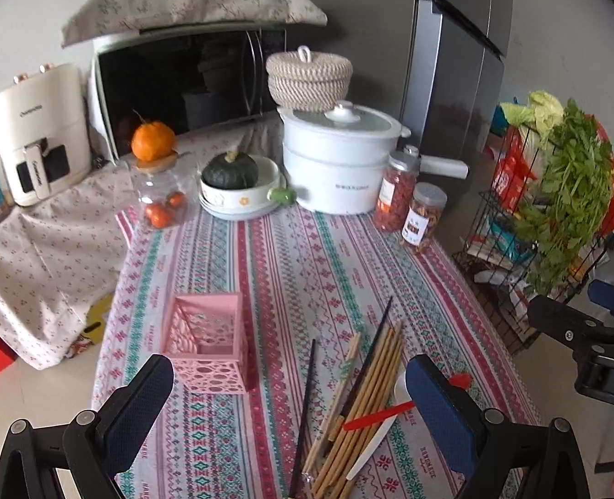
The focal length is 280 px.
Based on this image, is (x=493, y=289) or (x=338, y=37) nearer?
(x=493, y=289)

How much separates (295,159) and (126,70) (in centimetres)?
40.0

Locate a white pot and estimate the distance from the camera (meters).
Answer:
(336, 169), 0.482 meters

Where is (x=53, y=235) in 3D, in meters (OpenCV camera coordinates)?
(-0.592, -0.052, 0.462)

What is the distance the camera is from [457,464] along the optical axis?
0.189 feet

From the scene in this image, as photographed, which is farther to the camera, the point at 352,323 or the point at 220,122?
the point at 220,122

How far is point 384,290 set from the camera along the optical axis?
0.432 m

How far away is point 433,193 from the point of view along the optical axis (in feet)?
1.434

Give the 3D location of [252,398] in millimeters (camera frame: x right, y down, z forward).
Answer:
(-62, 173, 290)

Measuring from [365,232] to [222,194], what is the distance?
0.275m

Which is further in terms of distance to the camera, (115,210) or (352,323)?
(115,210)

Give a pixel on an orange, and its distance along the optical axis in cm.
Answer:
[153, 141], 42.0 cm

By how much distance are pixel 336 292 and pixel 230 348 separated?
0.586ft

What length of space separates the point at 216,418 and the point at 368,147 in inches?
18.18

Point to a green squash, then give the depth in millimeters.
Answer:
(235, 181), 486 millimeters

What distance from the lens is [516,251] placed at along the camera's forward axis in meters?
0.480

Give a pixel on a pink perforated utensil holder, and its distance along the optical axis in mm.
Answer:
(207, 341), 327 mm

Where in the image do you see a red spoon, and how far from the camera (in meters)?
(380, 419), 0.256 meters

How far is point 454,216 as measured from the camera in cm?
125.2

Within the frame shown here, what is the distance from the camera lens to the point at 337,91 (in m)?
0.486

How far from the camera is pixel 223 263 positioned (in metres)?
0.449

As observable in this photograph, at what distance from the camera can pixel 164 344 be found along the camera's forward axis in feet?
0.746
